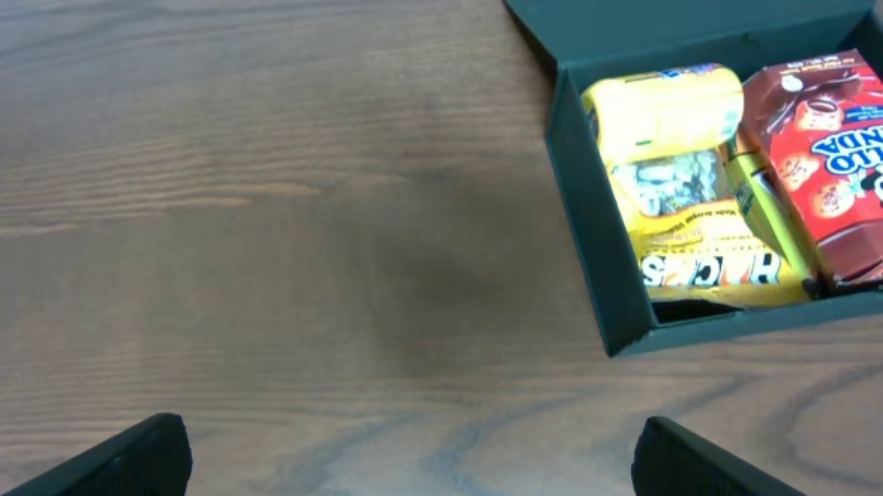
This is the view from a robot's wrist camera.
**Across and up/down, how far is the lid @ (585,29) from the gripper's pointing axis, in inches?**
Right by 5 inches; up by 3 inches.

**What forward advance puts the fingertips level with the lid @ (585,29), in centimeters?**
About 32 centimeters.

